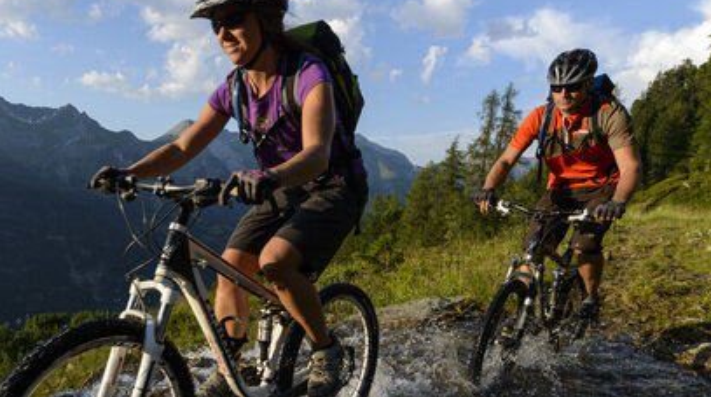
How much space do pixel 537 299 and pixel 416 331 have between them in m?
2.05

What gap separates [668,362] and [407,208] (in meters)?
53.9

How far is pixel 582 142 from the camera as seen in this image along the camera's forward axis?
6322 millimetres

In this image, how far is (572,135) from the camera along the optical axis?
6.36m

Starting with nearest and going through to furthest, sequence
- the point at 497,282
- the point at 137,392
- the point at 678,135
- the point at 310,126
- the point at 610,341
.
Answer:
the point at 137,392, the point at 310,126, the point at 610,341, the point at 497,282, the point at 678,135

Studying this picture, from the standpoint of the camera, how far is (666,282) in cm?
1002

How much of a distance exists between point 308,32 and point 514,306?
3607 mm

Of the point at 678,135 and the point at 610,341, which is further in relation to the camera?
the point at 678,135

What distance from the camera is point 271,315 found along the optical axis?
3949 millimetres

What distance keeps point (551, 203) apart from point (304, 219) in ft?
13.1

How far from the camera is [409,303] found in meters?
8.77

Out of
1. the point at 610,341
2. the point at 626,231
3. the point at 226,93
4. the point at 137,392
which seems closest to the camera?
the point at 137,392

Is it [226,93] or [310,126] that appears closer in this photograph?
[310,126]

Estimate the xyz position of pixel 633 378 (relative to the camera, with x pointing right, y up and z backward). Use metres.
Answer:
(2.83, -1.89, -6.19)

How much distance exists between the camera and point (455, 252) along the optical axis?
550 inches

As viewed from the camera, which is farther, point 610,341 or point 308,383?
point 610,341

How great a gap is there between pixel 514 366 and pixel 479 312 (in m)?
2.73

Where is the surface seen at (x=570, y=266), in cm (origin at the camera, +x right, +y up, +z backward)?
(234, -77, -656)

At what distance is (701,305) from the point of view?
8.69m

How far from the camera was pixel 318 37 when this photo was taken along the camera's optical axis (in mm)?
3836

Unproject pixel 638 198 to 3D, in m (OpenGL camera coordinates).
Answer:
(28.66, -0.10, -62.37)

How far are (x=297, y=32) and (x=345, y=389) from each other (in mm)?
3002

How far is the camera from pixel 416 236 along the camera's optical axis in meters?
54.4
